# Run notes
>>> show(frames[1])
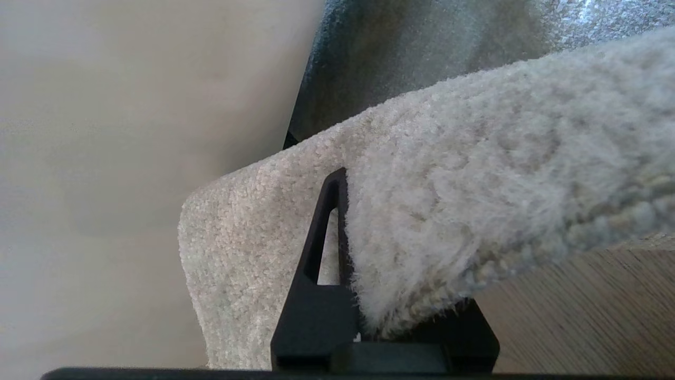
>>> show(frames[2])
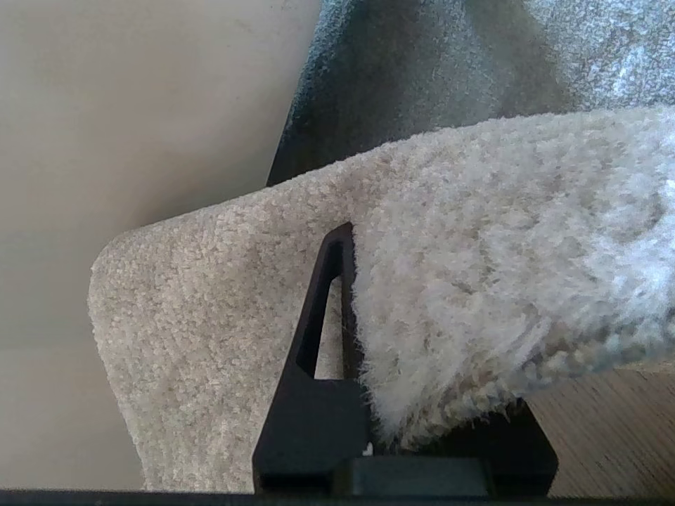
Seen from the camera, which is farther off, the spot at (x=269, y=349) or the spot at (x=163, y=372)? The spot at (x=163, y=372).
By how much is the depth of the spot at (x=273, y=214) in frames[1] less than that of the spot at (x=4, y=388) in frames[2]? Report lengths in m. 0.129 metres.
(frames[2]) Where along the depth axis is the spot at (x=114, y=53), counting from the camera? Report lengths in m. About 0.169 metres.
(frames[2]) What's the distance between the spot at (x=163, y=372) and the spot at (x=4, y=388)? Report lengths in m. About 0.165 metres.
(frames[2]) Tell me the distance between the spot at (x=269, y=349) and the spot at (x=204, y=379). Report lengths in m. About 0.034 metres.
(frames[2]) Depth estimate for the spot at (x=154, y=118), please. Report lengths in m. About 0.196 metres.
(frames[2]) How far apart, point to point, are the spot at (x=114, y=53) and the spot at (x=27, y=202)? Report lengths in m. About 0.078 metres.
